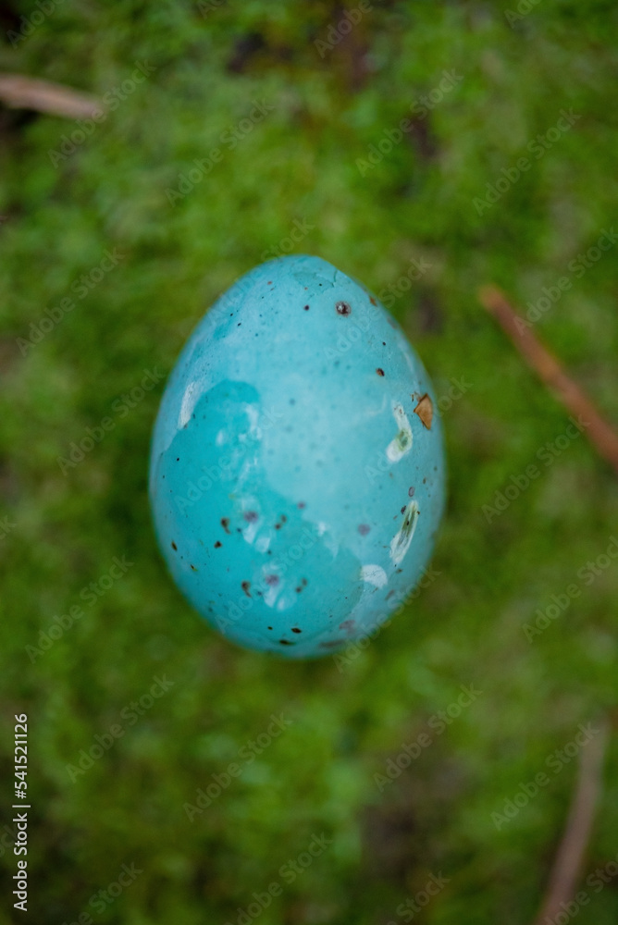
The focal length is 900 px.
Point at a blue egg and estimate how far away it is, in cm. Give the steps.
Location: (297, 462)
Opposite edges: (294, 656), (300, 256)
Size in the image = sqrt((300 - 294)^2 + (656 - 256)^2) = 400 px
Actual size ≈ 2.8 cm
Depth = focal length * actual size / size in the image = 900 * 2.8 / 400 = 6.3 cm
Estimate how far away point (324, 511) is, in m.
0.061
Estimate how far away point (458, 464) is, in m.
0.088
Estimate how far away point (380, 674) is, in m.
0.087
